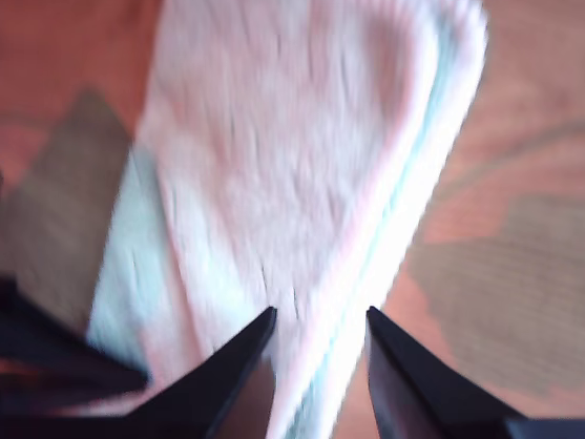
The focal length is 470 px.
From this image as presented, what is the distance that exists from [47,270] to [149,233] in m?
0.100

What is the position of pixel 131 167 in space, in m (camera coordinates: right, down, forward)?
(-0.077, -0.025, 0.232)

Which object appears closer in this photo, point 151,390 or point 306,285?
point 306,285

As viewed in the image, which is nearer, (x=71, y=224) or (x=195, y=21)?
(x=195, y=21)

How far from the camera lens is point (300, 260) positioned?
0.187m

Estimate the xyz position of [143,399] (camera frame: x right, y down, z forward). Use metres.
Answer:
(-0.072, 0.088, 0.236)

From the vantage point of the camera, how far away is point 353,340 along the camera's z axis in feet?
0.609

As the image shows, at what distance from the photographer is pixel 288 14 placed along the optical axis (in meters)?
0.182

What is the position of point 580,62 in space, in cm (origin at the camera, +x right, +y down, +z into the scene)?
(9.1, -5.0, 14.8)

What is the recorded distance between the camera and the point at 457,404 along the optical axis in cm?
8.0

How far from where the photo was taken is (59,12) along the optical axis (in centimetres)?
27.4

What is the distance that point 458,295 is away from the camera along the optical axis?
17.0 centimetres

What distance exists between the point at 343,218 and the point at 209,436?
0.112 metres

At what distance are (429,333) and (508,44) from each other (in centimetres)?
10.5

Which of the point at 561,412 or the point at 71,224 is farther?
the point at 71,224

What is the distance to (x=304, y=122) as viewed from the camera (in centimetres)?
18.3

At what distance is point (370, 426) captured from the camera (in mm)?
188

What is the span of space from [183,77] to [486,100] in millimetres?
127

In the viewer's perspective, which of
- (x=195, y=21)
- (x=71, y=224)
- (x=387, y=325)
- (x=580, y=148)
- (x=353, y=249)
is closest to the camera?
(x=387, y=325)

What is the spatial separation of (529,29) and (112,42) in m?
0.200

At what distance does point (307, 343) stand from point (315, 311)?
1.4cm

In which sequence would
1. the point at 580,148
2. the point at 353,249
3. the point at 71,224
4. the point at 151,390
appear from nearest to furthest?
1. the point at 580,148
2. the point at 353,249
3. the point at 151,390
4. the point at 71,224

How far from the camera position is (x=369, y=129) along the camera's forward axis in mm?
169
